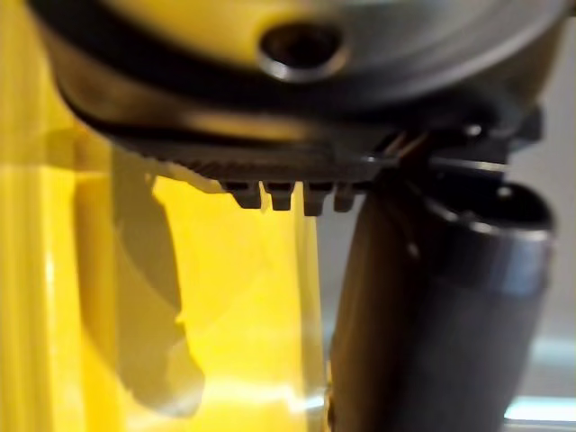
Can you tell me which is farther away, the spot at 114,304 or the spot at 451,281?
the spot at 114,304
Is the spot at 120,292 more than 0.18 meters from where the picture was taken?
no
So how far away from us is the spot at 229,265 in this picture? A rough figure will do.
approximately 0.14 meters
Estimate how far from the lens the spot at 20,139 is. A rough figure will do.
approximately 0.07 meters
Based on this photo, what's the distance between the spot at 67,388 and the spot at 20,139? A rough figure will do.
approximately 0.07 meters
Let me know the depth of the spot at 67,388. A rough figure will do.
approximately 0.08 meters
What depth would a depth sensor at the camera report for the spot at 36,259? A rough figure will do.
approximately 0.08 meters
